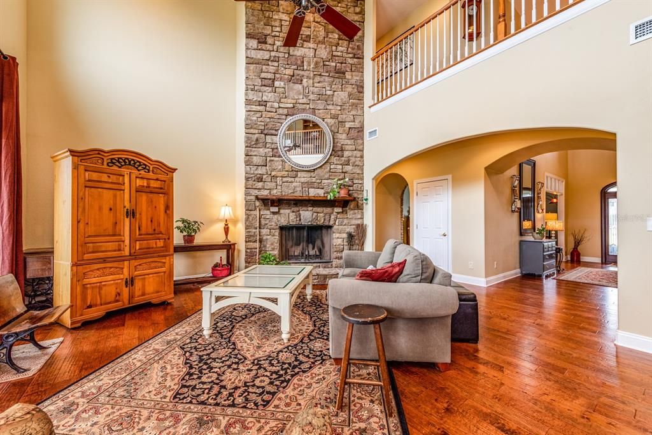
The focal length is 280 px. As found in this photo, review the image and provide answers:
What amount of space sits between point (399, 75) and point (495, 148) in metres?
2.03

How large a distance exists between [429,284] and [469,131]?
2.41m

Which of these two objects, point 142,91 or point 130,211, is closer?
point 130,211

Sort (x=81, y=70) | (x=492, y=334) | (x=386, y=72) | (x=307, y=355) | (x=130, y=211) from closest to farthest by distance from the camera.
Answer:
(x=307, y=355) → (x=492, y=334) → (x=130, y=211) → (x=81, y=70) → (x=386, y=72)

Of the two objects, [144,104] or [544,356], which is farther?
[144,104]

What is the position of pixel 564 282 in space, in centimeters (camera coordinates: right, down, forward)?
(441, 120, 520)

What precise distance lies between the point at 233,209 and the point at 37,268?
285cm

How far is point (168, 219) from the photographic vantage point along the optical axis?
12.8 feet

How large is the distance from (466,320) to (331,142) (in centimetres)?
381

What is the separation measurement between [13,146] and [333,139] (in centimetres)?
433

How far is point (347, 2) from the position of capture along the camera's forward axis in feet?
17.9

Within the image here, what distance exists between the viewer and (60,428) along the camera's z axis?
5.11 ft

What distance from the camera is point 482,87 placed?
3.46 m

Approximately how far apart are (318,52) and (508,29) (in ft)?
10.2

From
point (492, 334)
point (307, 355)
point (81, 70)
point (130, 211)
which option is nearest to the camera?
point (307, 355)

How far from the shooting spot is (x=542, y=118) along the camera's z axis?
296cm

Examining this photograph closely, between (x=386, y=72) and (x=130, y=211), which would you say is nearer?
(x=130, y=211)

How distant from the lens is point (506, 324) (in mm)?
3090

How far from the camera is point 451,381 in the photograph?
6.66ft

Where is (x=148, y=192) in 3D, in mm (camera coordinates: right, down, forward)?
(-2301, -331, 3652)

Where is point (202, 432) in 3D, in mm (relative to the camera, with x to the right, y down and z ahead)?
(-685, 1186, 1556)

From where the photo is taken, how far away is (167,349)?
8.20ft

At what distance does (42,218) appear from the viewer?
387 cm
